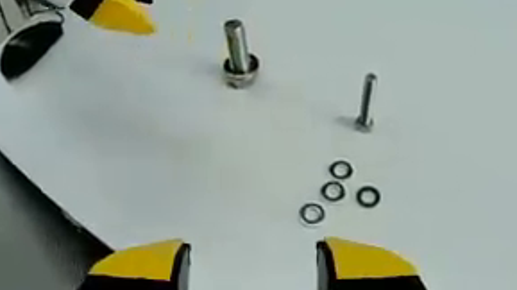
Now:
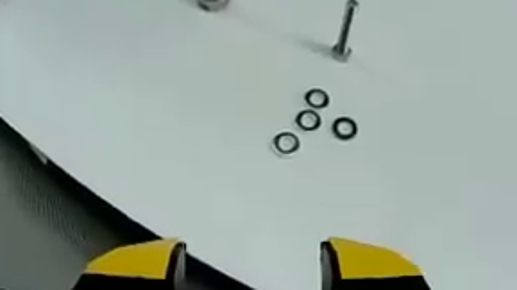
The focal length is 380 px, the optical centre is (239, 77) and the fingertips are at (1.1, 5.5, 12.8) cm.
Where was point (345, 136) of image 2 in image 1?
[369, 204]
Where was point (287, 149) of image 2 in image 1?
[312, 219]
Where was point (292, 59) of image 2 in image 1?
[316, 133]
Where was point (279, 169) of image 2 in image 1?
[305, 238]
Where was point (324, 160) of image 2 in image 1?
[349, 228]
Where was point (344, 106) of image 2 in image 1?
[367, 176]
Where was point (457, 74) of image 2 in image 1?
[477, 134]
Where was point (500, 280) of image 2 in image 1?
out of view
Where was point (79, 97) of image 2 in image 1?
[112, 170]
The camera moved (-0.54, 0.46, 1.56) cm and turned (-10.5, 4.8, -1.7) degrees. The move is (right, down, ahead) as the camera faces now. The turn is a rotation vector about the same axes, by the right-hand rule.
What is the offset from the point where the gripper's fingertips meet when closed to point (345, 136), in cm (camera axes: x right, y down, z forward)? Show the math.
Match in image 1: (369, 204)
Lens distortion: too large to triangulate
Depth ~ 26.9 cm
Right of the camera ~ 7.8 cm
Down from the camera ~ 4.3 cm
Offset = (right, down, depth) - fingertips = (7.8, 4.3, 26.9) - (1.1, 5.5, 12.8) = (6.7, -1.2, 14.1) cm
Would closing now pinch that exact spot? no
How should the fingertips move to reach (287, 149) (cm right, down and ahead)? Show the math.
Match in image 1: (312, 219)
Lens distortion: too large to triangulate
Depth ~ 26.7 cm
Right of the camera = (x - centre x) * depth / focal length = (287 - 239) * 26.7 / 380 = 3.4 cm
Down from the camera = (y - centre y) * depth / focal length = (149 - 77) * 26.7 / 380 = 5.1 cm
Offset = (right, down, depth) - fingertips = (3.4, 5.1, 26.7) - (1.1, 5.5, 12.8) = (2.3, -0.4, 13.9) cm
Would closing now pinch that exact spot? no
